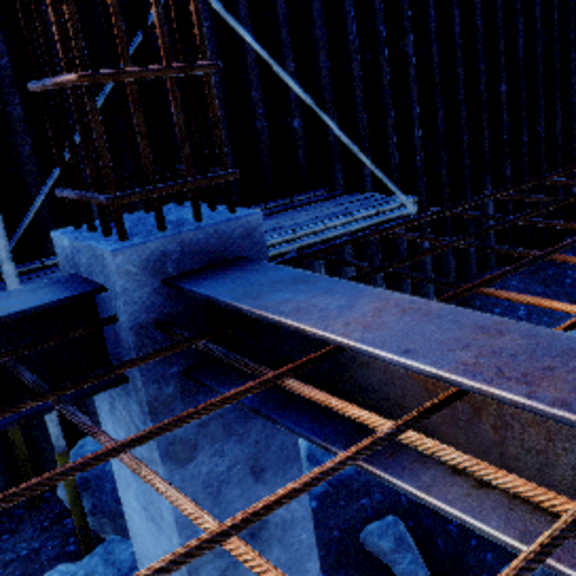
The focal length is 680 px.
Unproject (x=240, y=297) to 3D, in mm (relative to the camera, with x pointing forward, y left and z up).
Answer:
(2167, 131, -29)

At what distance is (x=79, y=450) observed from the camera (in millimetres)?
5993

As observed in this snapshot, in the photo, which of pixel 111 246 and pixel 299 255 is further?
pixel 299 255

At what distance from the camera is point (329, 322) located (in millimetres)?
1832

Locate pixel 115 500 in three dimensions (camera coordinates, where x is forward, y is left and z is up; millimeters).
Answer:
(5602, 1294, -1666)

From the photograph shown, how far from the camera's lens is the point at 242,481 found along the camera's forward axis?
113 inches

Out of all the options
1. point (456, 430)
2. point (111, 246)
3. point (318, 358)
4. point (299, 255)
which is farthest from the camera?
point (299, 255)

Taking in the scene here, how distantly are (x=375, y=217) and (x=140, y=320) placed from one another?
4.65 m

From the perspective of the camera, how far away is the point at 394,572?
210 inches

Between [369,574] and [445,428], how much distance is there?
4194 millimetres

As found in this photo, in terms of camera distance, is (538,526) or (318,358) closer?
(538,526)

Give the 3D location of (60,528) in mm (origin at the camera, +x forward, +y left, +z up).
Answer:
(6521, 1979, -2163)

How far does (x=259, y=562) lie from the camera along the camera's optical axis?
120 centimetres

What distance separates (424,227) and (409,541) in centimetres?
509

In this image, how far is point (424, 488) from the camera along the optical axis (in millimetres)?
1648

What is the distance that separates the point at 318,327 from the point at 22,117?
17.8ft

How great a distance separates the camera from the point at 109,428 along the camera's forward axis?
3063mm

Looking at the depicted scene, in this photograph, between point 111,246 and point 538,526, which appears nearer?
point 538,526

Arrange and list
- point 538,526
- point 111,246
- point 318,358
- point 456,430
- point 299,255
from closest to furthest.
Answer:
point 538,526 < point 456,430 < point 318,358 < point 111,246 < point 299,255

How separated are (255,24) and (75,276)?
5779 millimetres

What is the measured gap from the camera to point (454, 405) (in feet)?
5.43

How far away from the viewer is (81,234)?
2.74 metres

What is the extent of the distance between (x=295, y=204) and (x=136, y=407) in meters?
5.39
